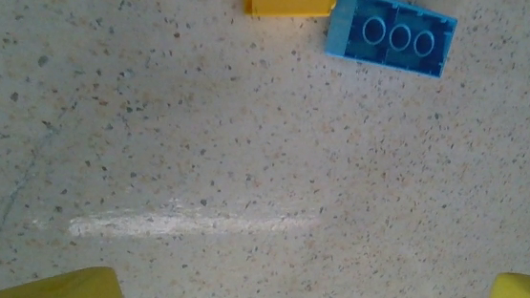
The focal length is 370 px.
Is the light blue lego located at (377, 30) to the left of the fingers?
no
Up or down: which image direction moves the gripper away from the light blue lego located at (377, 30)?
down
